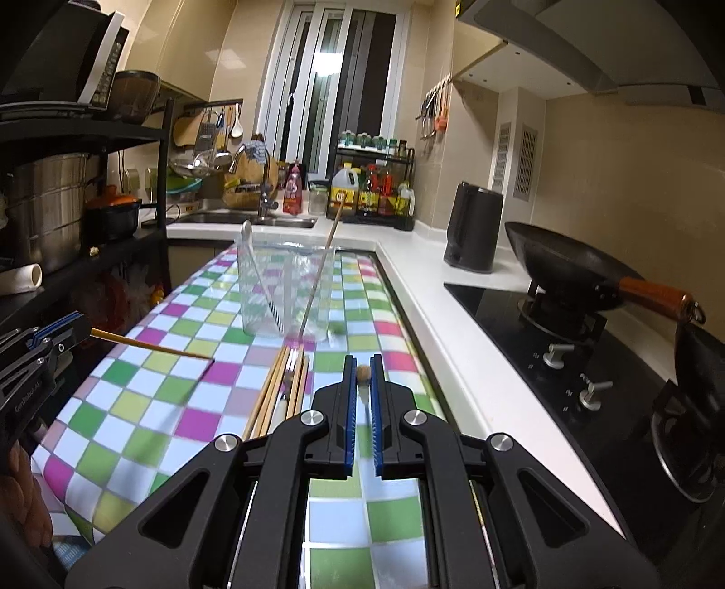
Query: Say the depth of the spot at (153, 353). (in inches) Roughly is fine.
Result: roughly 13 in
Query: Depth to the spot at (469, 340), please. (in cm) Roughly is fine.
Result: roughly 39 cm
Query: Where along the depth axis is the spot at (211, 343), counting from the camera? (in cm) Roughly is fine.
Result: roughly 38 cm
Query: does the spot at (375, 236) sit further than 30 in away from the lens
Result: yes
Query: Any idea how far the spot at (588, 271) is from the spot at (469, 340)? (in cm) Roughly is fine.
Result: roughly 22 cm
